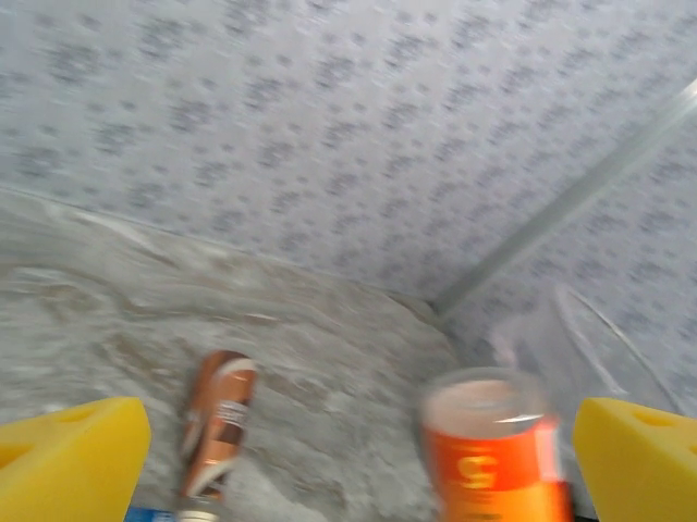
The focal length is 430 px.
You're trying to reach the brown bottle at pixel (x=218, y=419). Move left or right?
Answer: left
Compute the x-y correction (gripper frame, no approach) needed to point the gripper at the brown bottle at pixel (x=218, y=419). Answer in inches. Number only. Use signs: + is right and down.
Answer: (-5.0, 8.9)
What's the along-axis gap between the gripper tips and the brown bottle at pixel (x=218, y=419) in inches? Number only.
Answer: 8.6
